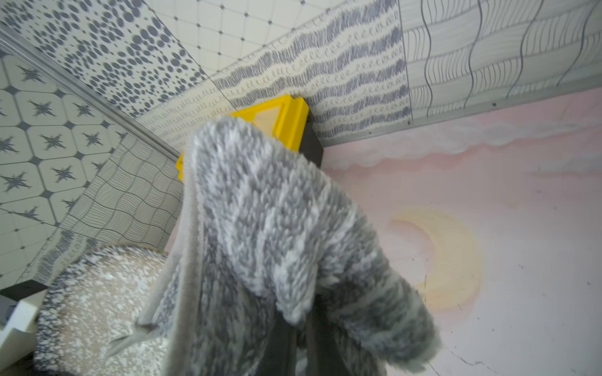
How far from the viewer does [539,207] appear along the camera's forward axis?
0.980 feet

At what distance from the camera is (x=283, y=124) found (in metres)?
0.40

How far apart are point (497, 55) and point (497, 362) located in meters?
0.43

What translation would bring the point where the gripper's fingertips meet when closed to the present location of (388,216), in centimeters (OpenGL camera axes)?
(17.0, -0.8, -30.3)

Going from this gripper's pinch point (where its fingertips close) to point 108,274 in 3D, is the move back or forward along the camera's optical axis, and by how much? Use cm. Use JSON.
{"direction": "forward", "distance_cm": 11.3}

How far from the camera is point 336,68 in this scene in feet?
1.41

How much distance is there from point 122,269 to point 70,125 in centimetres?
64.3

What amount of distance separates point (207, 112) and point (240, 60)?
0.698ft

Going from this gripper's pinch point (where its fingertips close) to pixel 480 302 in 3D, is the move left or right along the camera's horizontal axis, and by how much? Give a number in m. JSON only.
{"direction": "right", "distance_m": 0.242}

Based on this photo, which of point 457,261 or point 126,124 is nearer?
point 457,261

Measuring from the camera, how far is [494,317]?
26.9 cm

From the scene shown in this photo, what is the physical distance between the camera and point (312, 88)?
18.87 inches

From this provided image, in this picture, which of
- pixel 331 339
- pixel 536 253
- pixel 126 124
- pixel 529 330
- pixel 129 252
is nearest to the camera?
pixel 331 339

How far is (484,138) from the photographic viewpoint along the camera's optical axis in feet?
1.26

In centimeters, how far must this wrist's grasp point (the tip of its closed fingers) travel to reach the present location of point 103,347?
26.7

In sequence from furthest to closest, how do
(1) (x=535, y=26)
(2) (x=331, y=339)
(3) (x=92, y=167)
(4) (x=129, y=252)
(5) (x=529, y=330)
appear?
(3) (x=92, y=167) > (1) (x=535, y=26) > (5) (x=529, y=330) > (4) (x=129, y=252) > (2) (x=331, y=339)

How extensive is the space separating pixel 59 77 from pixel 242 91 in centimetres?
51.0

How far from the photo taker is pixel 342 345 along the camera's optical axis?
79 millimetres

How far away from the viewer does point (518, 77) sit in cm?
38.5

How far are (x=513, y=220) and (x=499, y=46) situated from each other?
0.27 metres

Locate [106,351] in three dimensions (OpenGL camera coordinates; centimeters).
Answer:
(-20.2, -16.5, -22.2)

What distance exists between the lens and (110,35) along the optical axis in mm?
463

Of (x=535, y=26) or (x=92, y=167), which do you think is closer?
(x=535, y=26)

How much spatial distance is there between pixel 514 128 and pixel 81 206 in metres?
1.02

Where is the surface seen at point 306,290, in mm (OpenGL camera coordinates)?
(3, -34, -72)

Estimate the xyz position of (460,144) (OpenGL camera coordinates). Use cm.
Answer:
(30.7, 6.9, -39.9)

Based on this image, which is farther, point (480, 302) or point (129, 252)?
point (480, 302)
